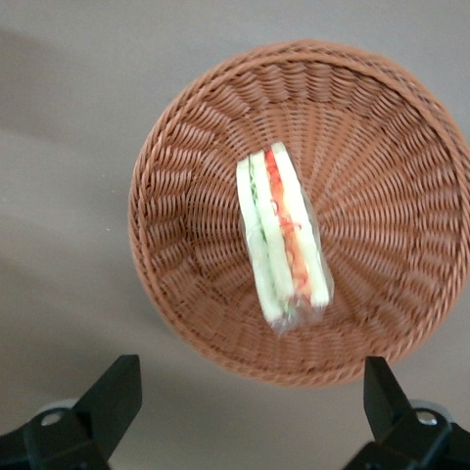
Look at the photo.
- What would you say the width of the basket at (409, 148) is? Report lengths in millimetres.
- Best guess: 287 mm.
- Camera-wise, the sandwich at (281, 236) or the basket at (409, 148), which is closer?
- That would be the sandwich.
